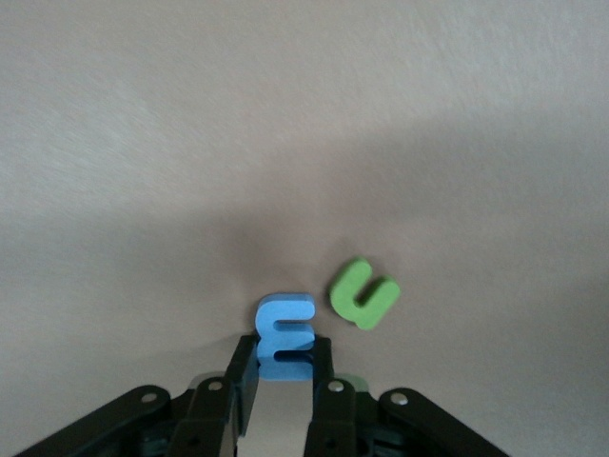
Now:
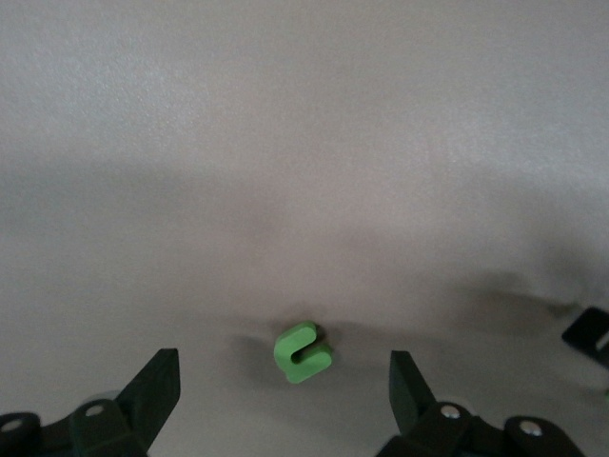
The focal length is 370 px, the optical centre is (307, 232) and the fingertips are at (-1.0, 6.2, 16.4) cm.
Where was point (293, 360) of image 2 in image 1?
[358, 305]
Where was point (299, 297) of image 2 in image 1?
[335, 236]
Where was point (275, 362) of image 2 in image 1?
[338, 314]
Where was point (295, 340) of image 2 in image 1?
[351, 281]
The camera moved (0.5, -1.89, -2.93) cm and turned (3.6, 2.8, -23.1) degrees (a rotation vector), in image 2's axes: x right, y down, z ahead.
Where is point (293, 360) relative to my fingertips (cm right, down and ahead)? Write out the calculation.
Same point in image 1: (358, 305)
Lens distortion: small
Without the rotation = (358, 305) rotated by (-3.6, -2.8, 23.1) degrees = (303, 339)
Disparity in y = 339 - 360 = -21 px
Pixels from centre = 339 - 232 = 107 px
Depth = (focal length * move down - pixels from centre * move ahead) / disparity = (370 * (-1.89) - 107 * (-2.93)) / (-21) = (-699.3 - (-313.51)) / (-21) = -385.79 / (-21) = 18.4 cm
Right of the camera = (x - centre x) * depth / focal length = (293 - 307) * 18.4 / 370 = -0.7 cm
Down from the camera = (y - centre y) * depth / focal length = (360 - 232) * 18.4 / 370 = 6.4 cm
From the fingertips = (right, down, depth) - fingertips = (-0.7, 6.4, 18.4) - (-1.0, 6.2, 16.4) = (0.3, 0.2, 2.0) cm
Is that point where the fingertips would close? no
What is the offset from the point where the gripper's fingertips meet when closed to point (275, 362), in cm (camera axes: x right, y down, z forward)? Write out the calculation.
Same point in image 1: (338, 314)
Lens distortion: small
Without the rotation = (338, 314) rotated by (-3.6, -2.8, 23.1) degrees = (281, 340)
Disparity in y = 340 - 362 = -22 px
Pixels from centre = 340 - 232 = 108 px
Depth = (focal length * move down - pixels from centre * move ahead) / disparity = (370 * (-1.89) - 108 * (-2.93)) / (-22) = (-699.3 - (-316.44)) / (-22) = -382.86 / (-22) = 17.4 cm
Right of the camera = (x - centre x) * depth / focal length = (275 - 307) * 17.4 / 370 = -1.5 cm
Down from the camera = (y - centre y) * depth / focal length = (362 - 232) * 17.4 / 370 = 6.1 cm
From the fingertips = (right, down, depth) - fingertips = (-1.5, 6.1, 17.4) - (-1.0, 6.2, 16.4) = (-0.5, -0.1, 1.0) cm
Is that point where the fingertips would close? maybe
